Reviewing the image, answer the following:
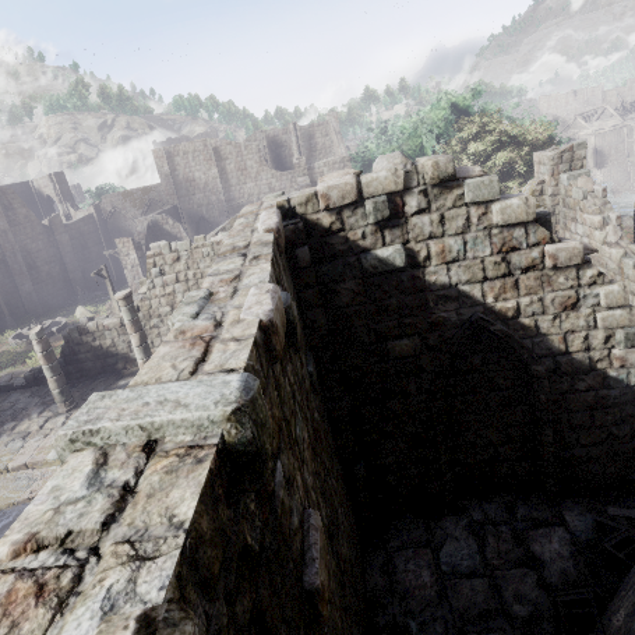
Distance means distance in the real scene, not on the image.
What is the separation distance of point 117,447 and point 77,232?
50.1m

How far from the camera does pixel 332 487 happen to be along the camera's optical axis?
19.9 ft

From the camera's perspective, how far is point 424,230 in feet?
23.6

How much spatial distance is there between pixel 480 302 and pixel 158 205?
4588 centimetres

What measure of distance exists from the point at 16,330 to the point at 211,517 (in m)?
41.6

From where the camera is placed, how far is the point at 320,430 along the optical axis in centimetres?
615

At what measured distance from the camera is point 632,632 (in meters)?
6.84

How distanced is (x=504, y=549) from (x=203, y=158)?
147 ft

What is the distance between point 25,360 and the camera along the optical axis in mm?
28653

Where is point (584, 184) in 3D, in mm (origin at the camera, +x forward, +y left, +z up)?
(14946, -8869, 4516)

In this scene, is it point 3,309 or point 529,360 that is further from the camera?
point 3,309

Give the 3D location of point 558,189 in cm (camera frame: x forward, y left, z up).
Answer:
(1611, -867, 472)

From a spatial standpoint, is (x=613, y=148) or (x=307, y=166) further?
(x=613, y=148)

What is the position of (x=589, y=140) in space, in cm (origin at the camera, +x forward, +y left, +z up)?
(7489, -4582, 3036)

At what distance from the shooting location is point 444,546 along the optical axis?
8917 mm

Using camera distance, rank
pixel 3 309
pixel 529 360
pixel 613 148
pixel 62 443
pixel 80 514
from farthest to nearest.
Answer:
1. pixel 613 148
2. pixel 3 309
3. pixel 529 360
4. pixel 62 443
5. pixel 80 514

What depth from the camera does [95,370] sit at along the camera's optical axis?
19085 millimetres

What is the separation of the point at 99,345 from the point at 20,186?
41.4 m

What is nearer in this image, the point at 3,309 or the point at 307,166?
the point at 3,309

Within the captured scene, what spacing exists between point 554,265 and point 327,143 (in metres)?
51.4

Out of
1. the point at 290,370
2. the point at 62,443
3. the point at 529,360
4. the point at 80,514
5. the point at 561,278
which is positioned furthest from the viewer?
the point at 529,360

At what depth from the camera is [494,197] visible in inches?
274

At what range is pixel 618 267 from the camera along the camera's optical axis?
13.9 m
